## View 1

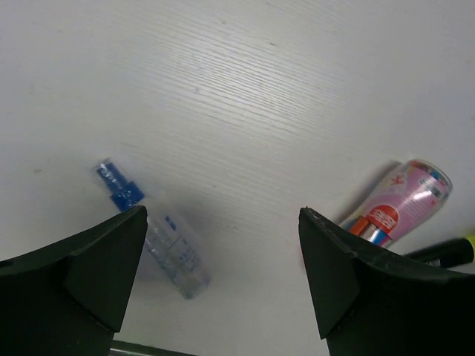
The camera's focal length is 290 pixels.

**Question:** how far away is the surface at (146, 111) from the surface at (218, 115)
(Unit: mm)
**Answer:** roughly 60mm

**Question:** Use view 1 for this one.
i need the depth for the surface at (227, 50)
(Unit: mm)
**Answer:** roughly 239mm

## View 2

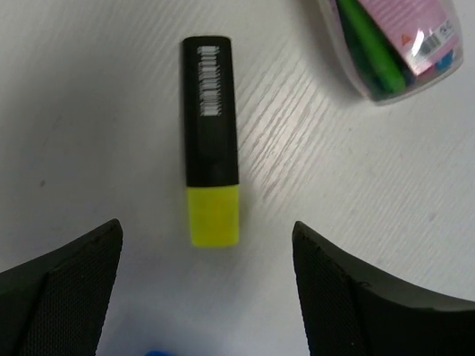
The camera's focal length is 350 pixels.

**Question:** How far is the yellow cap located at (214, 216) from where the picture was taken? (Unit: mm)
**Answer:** roughly 178mm

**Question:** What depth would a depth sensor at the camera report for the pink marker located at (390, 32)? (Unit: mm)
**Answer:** roughly 147mm

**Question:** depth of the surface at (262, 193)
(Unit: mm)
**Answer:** roughly 196mm

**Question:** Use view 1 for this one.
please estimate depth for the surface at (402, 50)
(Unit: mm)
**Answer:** roughly 261mm

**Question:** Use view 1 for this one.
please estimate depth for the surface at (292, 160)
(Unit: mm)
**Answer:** roughly 262mm

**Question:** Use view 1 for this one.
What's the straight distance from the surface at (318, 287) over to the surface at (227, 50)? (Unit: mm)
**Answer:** roughly 197mm

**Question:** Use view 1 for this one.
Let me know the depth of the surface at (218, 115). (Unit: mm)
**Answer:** roughly 246mm

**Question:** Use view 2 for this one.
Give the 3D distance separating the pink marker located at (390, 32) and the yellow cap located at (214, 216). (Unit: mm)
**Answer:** roughly 113mm

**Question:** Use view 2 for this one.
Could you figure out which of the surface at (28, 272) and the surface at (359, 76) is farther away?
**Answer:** the surface at (359, 76)

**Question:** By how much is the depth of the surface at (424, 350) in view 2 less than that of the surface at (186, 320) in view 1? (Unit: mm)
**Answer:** 217mm

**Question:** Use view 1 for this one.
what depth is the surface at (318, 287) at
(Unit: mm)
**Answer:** roughly 116mm

